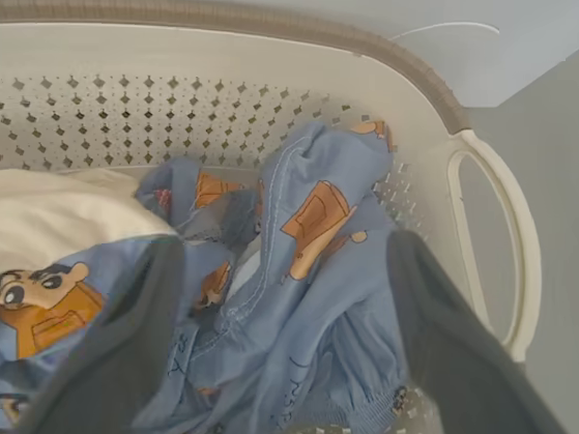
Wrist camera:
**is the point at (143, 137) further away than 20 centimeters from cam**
yes

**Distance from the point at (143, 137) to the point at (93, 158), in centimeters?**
3.2

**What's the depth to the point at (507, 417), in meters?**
0.070

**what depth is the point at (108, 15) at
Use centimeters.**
22.0

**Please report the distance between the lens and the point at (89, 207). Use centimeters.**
22.9

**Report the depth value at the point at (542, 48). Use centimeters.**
32.9

